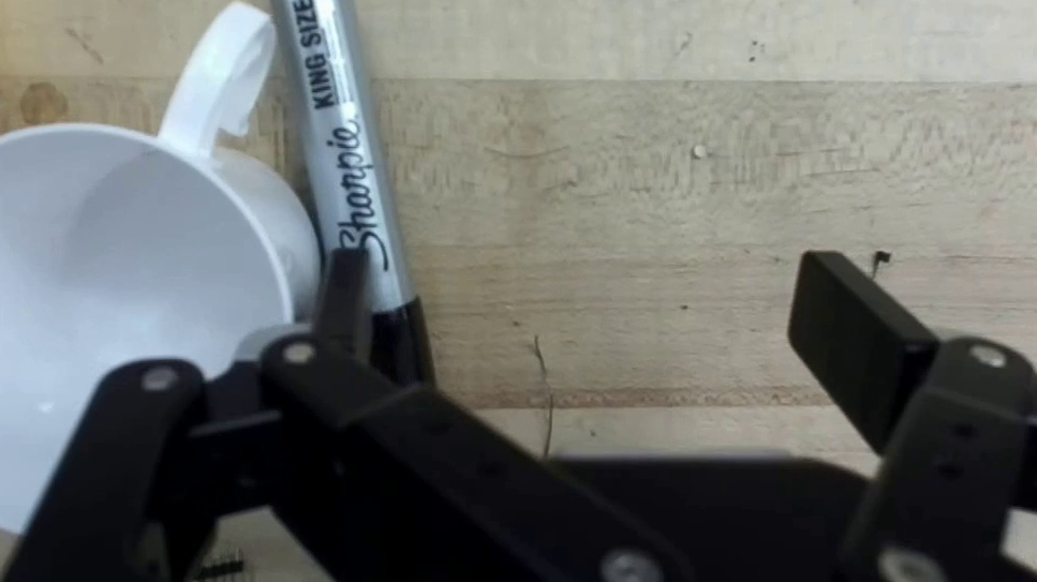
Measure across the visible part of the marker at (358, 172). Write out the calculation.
True size ≈ 2.0 cm
Endpoints: (308, 184), (386, 167)
Apparent size = √((386 - 308)² + (184 - 167)²) = 80 px
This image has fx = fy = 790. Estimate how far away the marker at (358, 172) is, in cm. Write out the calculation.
Depth = focal length · true size / apparent size = 790 · 2.0 / 80 = 19.8 cm
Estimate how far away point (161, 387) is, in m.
0.104
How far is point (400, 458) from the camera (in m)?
0.086
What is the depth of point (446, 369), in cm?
22.2
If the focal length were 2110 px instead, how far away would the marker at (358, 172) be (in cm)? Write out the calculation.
Depth = focal length · true size / apparent size = 2110 · 2.0 / 80 = 52.8 cm
